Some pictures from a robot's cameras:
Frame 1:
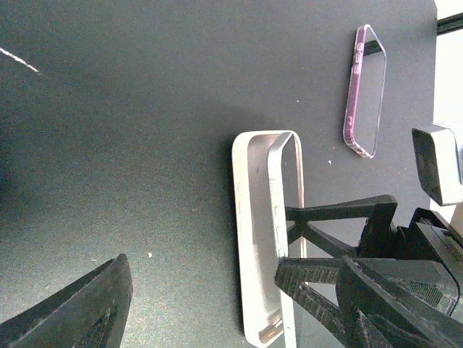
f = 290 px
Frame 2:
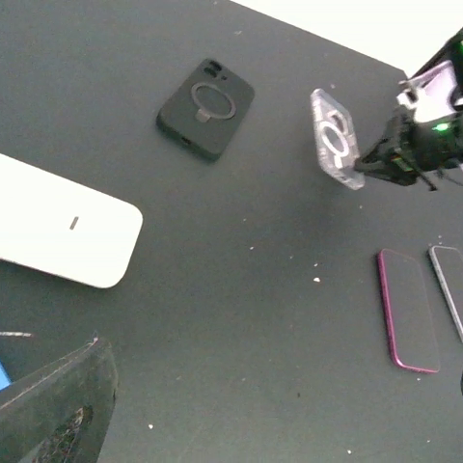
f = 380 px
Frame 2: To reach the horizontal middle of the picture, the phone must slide left.
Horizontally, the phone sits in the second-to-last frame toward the right.
